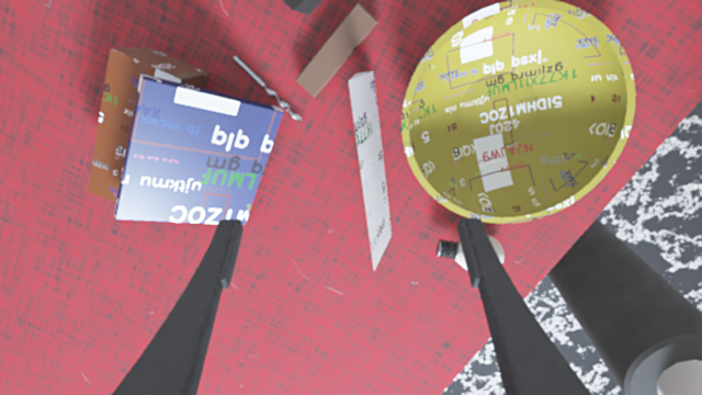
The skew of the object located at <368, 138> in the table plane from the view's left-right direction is 82°.
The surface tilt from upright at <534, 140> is 66°.
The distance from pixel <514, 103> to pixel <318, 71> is 13.1 cm.
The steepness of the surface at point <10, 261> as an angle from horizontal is 0°.
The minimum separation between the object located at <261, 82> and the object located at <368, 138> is 4.2 cm.
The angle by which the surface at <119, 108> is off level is 0°.
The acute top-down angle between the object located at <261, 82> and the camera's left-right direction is 44°.
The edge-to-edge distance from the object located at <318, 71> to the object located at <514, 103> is 3.9 cm.
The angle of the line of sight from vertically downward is 22°.
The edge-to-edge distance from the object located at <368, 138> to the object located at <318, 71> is 1.1 cm.
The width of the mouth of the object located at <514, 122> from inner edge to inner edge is 12.1 cm.
